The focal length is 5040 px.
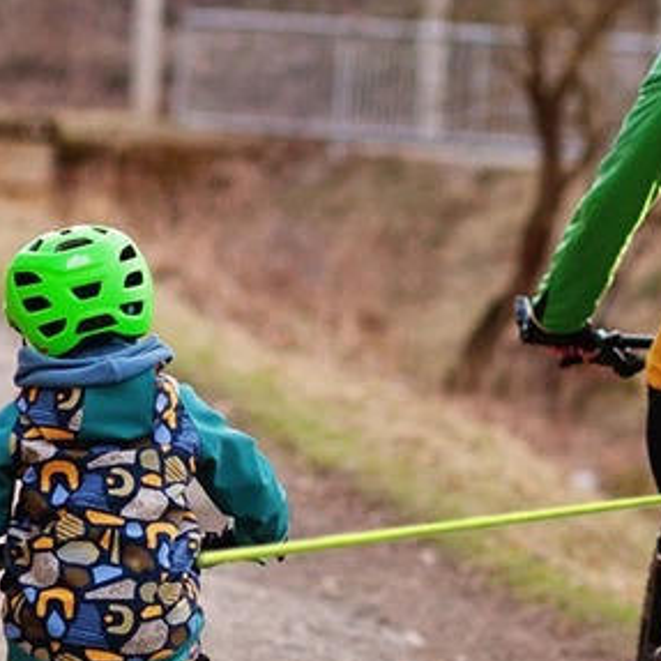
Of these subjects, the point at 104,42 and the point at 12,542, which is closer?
the point at 12,542

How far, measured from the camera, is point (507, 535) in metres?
20.1

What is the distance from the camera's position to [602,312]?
3922cm

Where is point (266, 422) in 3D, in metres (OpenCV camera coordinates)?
(-0.30, 0.43, 23.35)

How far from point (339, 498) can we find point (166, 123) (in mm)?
29279

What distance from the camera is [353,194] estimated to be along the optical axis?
47.5 m

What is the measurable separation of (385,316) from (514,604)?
2233 cm

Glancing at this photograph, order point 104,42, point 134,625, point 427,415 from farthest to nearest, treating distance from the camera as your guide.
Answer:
point 104,42
point 427,415
point 134,625

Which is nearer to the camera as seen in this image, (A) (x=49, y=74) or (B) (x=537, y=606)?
(B) (x=537, y=606)

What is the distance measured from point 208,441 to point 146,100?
140 ft

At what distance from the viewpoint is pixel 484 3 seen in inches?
1694

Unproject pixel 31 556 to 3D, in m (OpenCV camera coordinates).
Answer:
(-0.46, 0.35, 7.80)

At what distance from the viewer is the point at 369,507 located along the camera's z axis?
815 inches

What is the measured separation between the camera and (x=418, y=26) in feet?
155

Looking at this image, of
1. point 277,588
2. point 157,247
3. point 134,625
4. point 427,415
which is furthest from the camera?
point 157,247

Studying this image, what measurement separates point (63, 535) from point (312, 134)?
41.6m

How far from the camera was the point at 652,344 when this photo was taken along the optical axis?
10289 millimetres

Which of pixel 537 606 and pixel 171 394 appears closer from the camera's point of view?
pixel 171 394

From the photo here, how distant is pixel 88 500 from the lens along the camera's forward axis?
25.5ft

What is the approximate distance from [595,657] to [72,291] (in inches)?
353

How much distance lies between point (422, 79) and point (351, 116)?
3.73 feet

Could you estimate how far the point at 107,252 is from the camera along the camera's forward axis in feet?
25.7

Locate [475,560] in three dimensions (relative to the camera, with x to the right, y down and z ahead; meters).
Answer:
(0.55, 0.87, 19.04)
